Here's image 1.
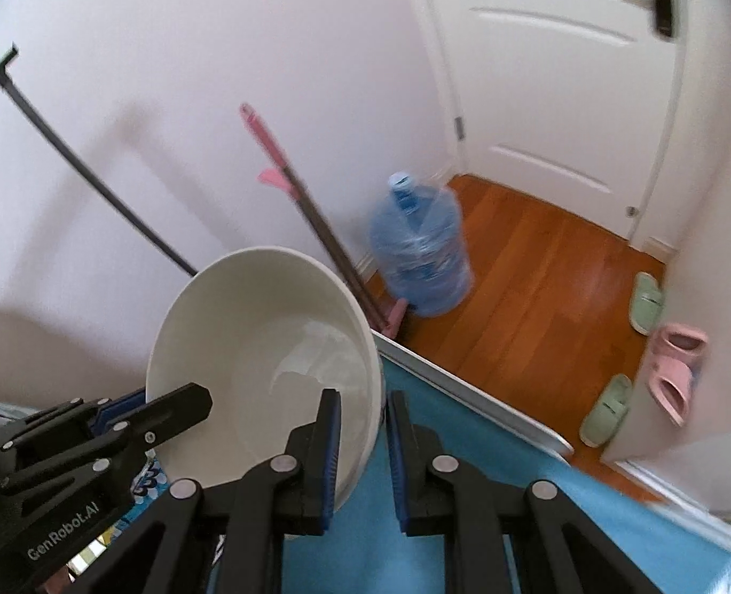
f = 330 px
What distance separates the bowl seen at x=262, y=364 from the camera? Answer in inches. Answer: 6.6 in.
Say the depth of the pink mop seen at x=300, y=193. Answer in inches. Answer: The depth is 20.2 in.
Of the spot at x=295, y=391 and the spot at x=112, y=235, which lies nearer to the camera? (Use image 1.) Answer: The spot at x=295, y=391.
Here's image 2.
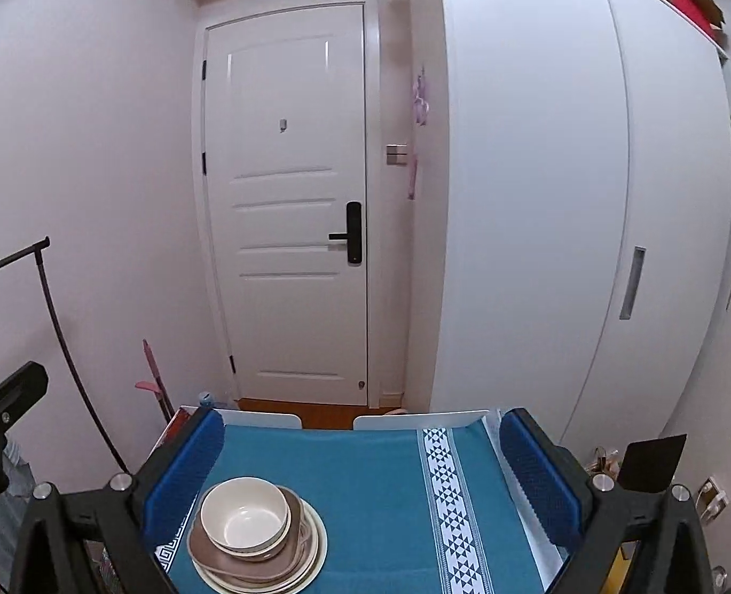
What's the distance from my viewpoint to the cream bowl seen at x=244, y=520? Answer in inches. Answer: It's roughly 14.7 in from the lens.
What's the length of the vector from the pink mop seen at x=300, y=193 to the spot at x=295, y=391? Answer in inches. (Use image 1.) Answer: About 16.6 in apart.
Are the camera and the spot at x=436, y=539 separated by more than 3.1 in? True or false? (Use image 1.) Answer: true
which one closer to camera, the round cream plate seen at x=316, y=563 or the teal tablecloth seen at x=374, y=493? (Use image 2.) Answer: The nearer one is the round cream plate.
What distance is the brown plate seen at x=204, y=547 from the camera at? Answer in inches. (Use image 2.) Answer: The depth is 12.5 in.
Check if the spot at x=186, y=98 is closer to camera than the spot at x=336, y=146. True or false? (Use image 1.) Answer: true
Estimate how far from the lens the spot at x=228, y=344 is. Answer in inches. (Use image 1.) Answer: 6.4 in, roughly.
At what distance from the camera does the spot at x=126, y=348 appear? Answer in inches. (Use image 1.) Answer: Approximately 24.4 in.
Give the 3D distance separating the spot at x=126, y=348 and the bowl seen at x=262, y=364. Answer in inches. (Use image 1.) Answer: It's about 27.0 in.
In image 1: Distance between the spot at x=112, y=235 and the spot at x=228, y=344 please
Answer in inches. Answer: Straight line: 22.9 in.
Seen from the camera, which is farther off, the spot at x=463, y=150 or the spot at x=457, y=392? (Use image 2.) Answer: the spot at x=457, y=392
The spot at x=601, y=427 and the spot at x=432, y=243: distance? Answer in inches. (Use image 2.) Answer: Best guess: 33.9 in.
